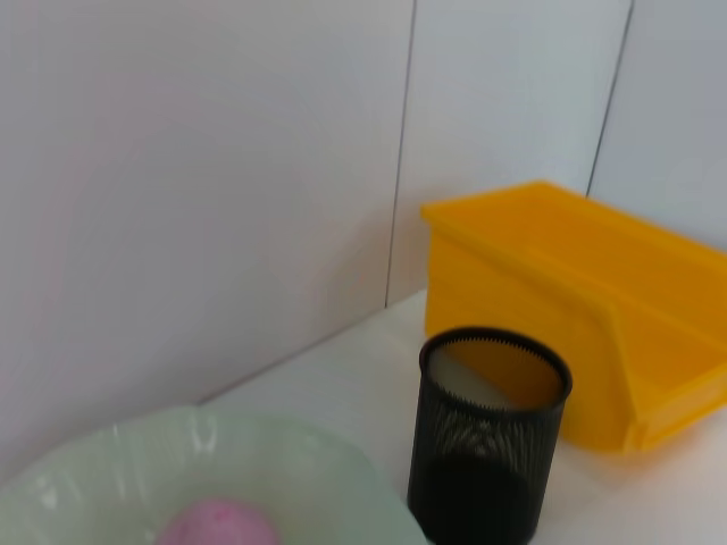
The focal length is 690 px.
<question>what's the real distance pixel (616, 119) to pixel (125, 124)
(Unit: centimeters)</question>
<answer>64.9 centimeters</answer>
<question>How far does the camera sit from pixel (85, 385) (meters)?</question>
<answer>0.415 meters</answer>
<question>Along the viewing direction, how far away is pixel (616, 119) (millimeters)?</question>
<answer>840 millimeters</answer>
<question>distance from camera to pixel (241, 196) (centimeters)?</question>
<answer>45.1 centimeters</answer>
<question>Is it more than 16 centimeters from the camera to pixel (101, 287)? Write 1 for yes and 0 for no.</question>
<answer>1</answer>
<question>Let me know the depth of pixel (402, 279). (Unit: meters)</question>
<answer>0.638 meters</answer>
